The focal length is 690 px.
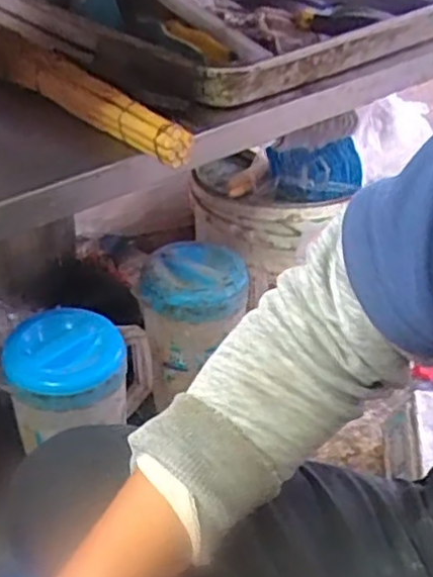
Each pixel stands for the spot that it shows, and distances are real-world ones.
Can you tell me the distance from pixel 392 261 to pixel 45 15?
0.55m

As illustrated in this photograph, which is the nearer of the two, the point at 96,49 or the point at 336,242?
the point at 336,242

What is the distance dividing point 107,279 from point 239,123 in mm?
362

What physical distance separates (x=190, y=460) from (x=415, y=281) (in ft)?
0.48

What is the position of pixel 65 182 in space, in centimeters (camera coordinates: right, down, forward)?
(-12.0, -8.3, 54.1)

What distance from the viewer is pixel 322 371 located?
0.40m

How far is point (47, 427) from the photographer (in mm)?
691

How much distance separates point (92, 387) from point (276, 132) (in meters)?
0.31

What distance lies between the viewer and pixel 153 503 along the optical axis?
14.11 inches

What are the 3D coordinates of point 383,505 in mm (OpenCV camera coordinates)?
(120, 158, 497)

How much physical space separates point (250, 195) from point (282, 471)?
524mm

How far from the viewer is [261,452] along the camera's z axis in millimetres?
384

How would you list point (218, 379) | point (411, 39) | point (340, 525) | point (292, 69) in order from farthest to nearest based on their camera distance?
point (411, 39)
point (292, 69)
point (340, 525)
point (218, 379)

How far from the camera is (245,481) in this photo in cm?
37.7

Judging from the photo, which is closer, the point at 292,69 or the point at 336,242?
the point at 336,242

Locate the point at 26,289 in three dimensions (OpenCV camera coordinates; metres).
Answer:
(-0.245, 0.002, 0.868)

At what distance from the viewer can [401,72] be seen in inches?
30.71

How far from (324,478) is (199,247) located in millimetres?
379

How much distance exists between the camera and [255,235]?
86.5cm

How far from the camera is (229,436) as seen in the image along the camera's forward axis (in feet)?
1.24

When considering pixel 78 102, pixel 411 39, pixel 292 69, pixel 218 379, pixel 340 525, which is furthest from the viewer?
pixel 411 39

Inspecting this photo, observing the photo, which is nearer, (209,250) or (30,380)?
(30,380)

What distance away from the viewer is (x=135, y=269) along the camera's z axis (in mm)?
1030
